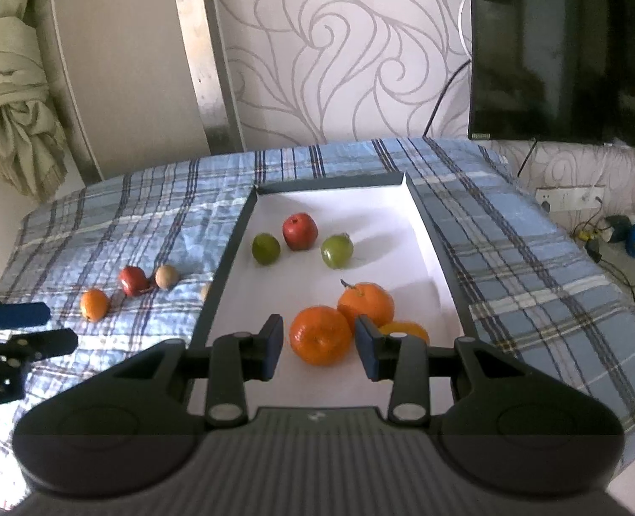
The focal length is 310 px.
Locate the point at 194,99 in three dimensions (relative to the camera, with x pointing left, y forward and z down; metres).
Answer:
(0.227, 0.492, -0.288)

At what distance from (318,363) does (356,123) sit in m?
0.530

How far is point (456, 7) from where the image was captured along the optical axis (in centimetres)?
41.9

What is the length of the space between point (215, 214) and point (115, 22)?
452 mm

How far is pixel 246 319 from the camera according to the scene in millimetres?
246

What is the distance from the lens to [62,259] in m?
0.359

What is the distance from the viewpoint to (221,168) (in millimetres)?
455

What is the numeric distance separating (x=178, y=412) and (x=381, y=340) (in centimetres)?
6.8

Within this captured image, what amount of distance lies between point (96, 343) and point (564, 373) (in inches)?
15.66

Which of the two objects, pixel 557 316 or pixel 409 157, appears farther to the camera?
pixel 409 157

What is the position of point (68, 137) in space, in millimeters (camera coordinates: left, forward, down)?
(548, 487, -257)

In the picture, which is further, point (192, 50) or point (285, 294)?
point (192, 50)

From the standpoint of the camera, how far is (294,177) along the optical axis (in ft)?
1.433

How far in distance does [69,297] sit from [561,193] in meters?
1.114

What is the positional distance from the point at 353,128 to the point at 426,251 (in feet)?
1.390

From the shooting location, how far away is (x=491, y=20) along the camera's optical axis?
0.367 meters

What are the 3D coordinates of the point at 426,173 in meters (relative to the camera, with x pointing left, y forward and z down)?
(-0.149, 0.399, -0.114)

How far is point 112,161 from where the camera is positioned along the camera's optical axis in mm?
552

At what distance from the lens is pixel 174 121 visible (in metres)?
0.515

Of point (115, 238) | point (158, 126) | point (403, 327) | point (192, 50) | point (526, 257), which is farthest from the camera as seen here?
point (158, 126)

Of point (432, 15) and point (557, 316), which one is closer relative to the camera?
point (557, 316)

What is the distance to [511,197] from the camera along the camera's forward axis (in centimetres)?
34.2

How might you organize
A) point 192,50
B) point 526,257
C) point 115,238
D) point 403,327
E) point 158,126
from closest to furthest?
point 403,327, point 526,257, point 115,238, point 192,50, point 158,126
